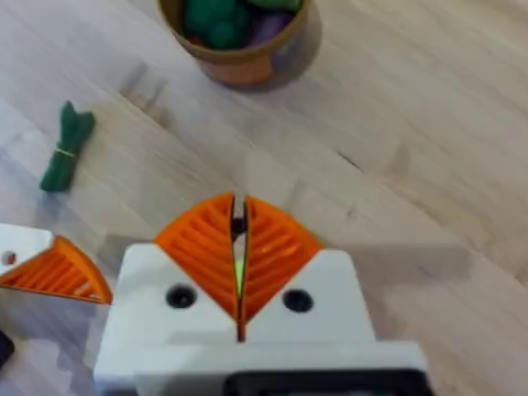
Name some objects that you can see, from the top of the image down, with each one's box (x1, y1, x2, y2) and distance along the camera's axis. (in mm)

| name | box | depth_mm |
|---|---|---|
| green cloth bundle | [184, 0, 250, 50] | 395 |
| brown bowl | [158, 0, 312, 85] | 369 |
| purple ball | [246, 12, 294, 47] | 394 |
| green cloth bundle | [40, 101, 96, 191] | 449 |

